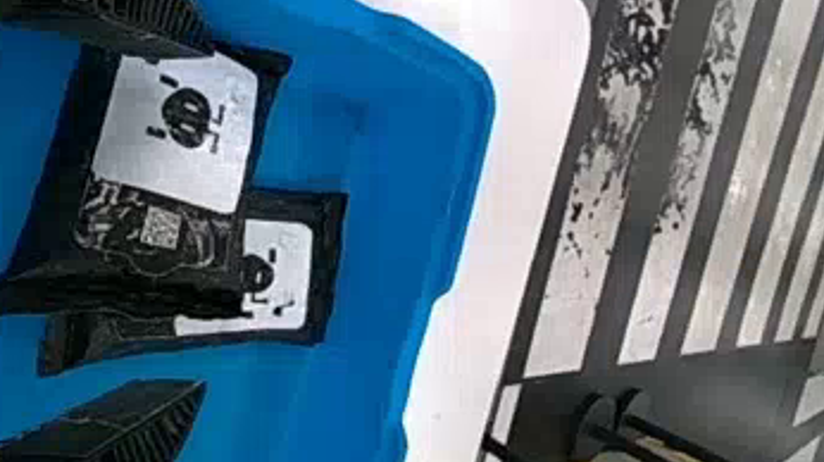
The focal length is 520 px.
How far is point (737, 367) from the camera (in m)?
3.578
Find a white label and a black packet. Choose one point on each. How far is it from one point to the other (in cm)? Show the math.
White label: at (206, 91), depth ~ 20.9 cm
Black packet: at (294, 220), depth ~ 27.1 cm
Difference in the image plane ~ 5.6 cm
Depth difference = 27.1 - 20.9 = 6.2 cm
Total distance = sqrt(difference in the image plane**2 + depth difference**2) = sqrt(5.6**2 + 6.2**2) = 8.4 cm
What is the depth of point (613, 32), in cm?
175.8
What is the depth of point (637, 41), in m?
1.861
